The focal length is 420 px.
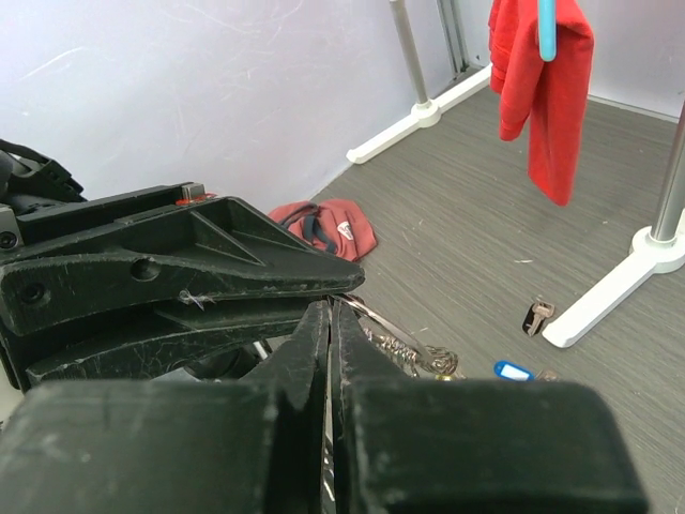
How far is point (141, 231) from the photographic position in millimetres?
160

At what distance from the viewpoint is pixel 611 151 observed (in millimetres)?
648

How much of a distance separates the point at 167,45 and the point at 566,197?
2.043 feet

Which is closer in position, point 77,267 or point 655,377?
point 77,267

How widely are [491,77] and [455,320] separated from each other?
31.6cm

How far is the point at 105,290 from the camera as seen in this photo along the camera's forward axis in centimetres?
14.0

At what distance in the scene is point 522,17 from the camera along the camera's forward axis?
0.331 metres

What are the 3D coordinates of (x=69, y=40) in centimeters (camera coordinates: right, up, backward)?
(-38.3, 31.7, -59.4)

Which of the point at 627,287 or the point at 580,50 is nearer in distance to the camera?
the point at 580,50

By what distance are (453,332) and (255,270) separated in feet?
1.567

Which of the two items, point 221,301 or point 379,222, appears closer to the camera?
point 221,301

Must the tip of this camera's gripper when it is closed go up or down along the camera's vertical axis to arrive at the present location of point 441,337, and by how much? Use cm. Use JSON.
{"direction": "down", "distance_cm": 8.8}

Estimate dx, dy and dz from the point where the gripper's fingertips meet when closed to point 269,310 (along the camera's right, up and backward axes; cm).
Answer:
(-2.4, -0.1, -1.7)

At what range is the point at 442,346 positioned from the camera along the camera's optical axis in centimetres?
57.7

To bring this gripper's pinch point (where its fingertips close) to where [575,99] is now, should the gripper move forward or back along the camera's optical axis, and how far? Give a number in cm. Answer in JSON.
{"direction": "forward", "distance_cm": 22.1}

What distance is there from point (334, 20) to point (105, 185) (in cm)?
50.7

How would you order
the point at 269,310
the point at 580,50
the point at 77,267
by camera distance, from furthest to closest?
1. the point at 580,50
2. the point at 269,310
3. the point at 77,267

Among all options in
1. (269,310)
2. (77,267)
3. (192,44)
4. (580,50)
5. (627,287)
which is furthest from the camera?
(192,44)

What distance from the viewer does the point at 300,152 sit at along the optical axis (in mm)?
882

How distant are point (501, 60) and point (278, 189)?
56.9 centimetres

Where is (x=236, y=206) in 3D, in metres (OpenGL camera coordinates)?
(-0.047, 0.026, -0.195)

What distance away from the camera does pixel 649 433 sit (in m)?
0.433

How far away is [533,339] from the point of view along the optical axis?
1.752 feet

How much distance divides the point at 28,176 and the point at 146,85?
1.650 ft

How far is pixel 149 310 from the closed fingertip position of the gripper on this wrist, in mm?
76

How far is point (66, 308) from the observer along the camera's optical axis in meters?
0.135

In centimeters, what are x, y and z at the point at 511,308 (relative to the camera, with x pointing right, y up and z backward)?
(23.7, -6.4, -57.0)
